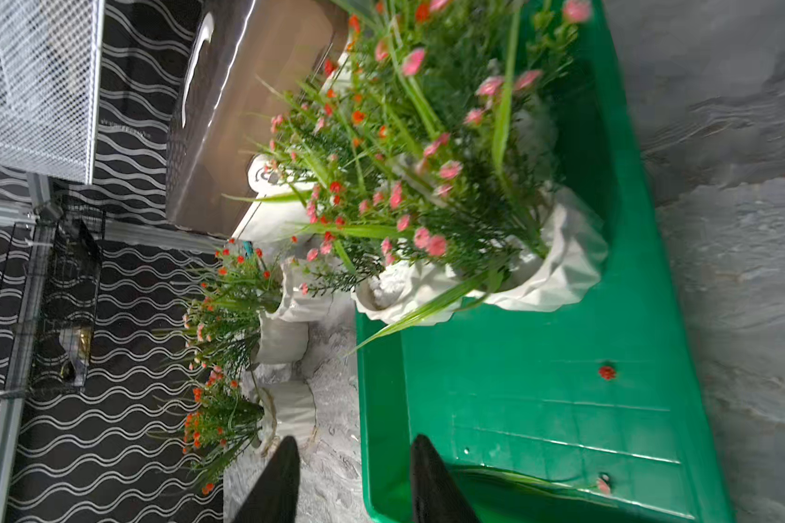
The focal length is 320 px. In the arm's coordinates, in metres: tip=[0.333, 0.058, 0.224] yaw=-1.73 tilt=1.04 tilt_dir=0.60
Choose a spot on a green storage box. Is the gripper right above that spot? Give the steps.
Green storage box: pixel (490, 382)
Going straight down, the gripper lands at: (578, 395)
Error right in the image: about -0.068 m
Error up in the image: about 0.004 m
Image right, in the arm's axes = (cos(yaw), sin(yaw)) = (cos(-1.73), sin(-1.73)) = (-0.159, -0.987)
Image up, in the arm's axes = (-sin(yaw), cos(yaw)) = (0.987, -0.159)
Move = error right * image right + error up * image up = -0.068 * (-0.159, -0.987) + 0.004 * (0.987, -0.159) = (0.015, 0.066) m
Goal = tip + move = (0.333, 0.058) + (0.015, 0.066) = (0.348, 0.124) m
Distance to move = sqrt(0.015^2 + 0.066^2) = 0.068 m
Lined up (within 0.02 m)? 0.068 >= 0.02, so no
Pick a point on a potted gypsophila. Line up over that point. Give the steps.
Potted gypsophila: pixel (421, 141)
Going straight down, the gripper lands at: (578, 395)
Error right in the image: about -0.021 m
Error up in the image: about 0.139 m
Image right, in the arm's axes = (cos(yaw), sin(yaw)) = (cos(-1.73), sin(-1.73)) = (-0.159, -0.987)
Image up, in the arm's axes = (-sin(yaw), cos(yaw)) = (0.987, -0.159)
Move = error right * image right + error up * image up = -0.021 * (-0.159, -0.987) + 0.139 * (0.987, -0.159) = (0.141, -0.001) m
Goal = tip + move = (0.333, 0.058) + (0.141, -0.001) = (0.474, 0.057) m
Distance to move = sqrt(0.141^2 + (-0.001)^2) = 0.141 m
Lined up already (within 0.02 m)? 0.141 >= 0.02, so no
